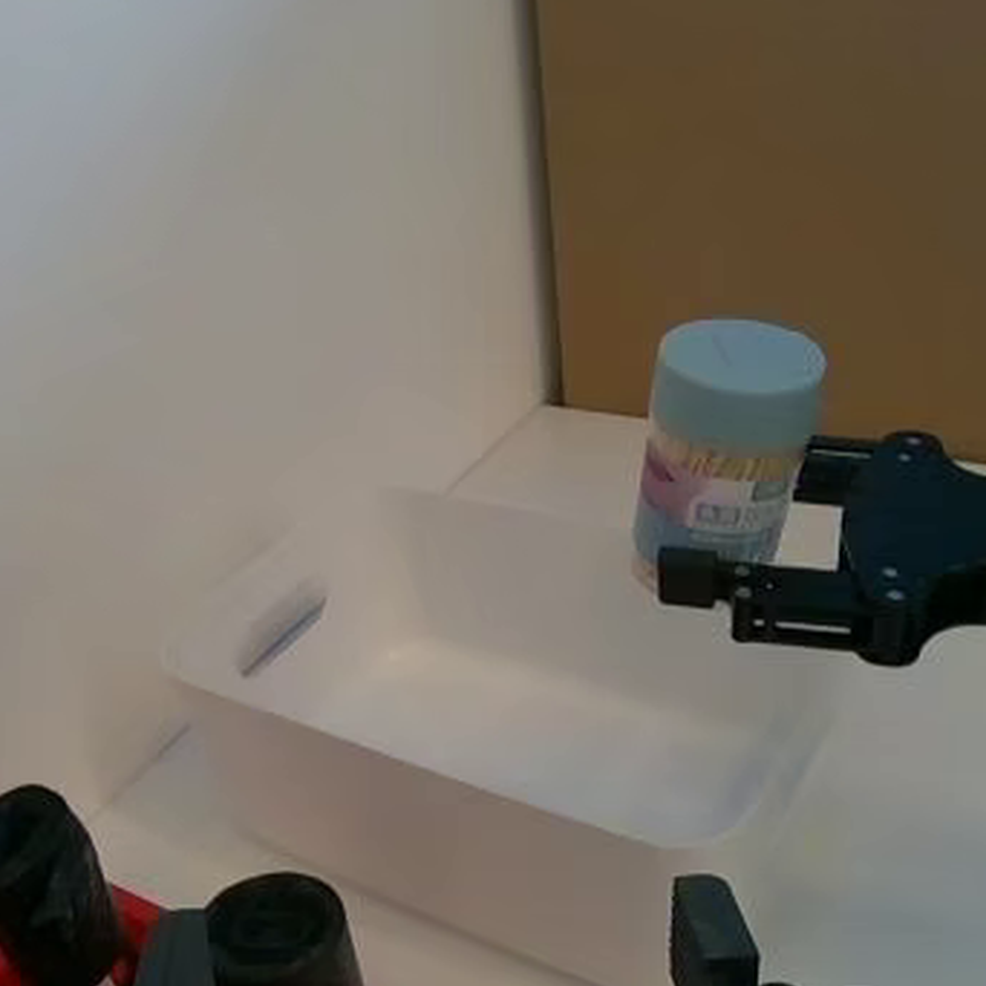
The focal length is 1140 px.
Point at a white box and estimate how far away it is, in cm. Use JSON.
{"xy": [451, 704], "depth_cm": 66.8}
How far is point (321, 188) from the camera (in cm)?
69.8
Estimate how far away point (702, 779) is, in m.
0.58
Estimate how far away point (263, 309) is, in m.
0.67
